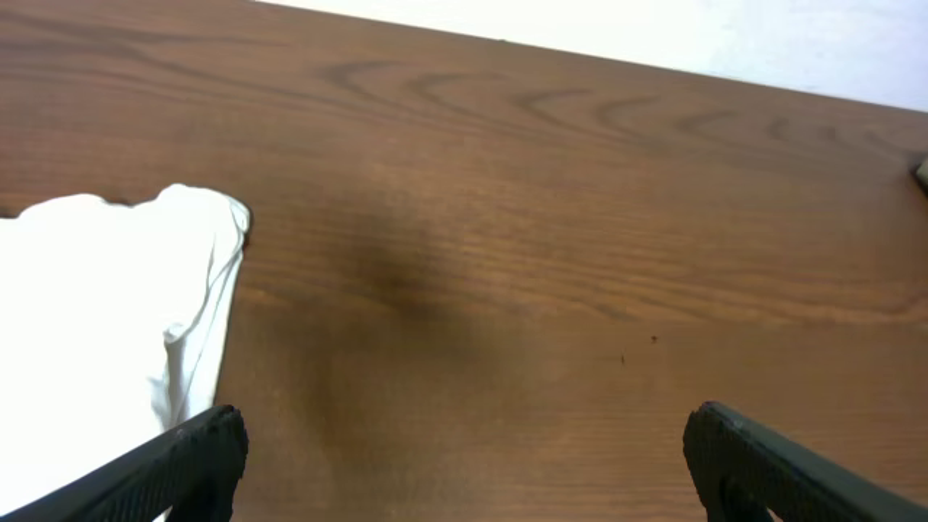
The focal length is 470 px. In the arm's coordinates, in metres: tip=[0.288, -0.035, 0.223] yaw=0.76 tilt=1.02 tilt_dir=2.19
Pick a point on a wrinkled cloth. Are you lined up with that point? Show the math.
Wrinkled cloth: pixel (118, 273)
Where the gripper would land, going straight down: (376, 508)
Error right in the picture ≈ -0.175 m
Error up in the picture ≈ 0.122 m
Picture right, in the arm's axes = (cos(yaw), sin(yaw)) = (cos(0.76), sin(0.76)) = (0.725, 0.689)
Picture up, in the arm's axes = (-sin(yaw), cos(yaw)) = (-0.689, 0.725)
Move = error right × picture right + error up × picture up = -0.175 × (0.725, 0.689) + 0.122 × (-0.689, 0.725) = (-0.211, -0.032) m
New position = tip + move = (0.288, -0.035) + (-0.211, -0.032) = (0.077, -0.067) m
Length of the move = √((-0.211)² + (-0.032)²) = 0.213 m
Lined up (within 0.02 m)? 0.213 ≥ 0.02, so no
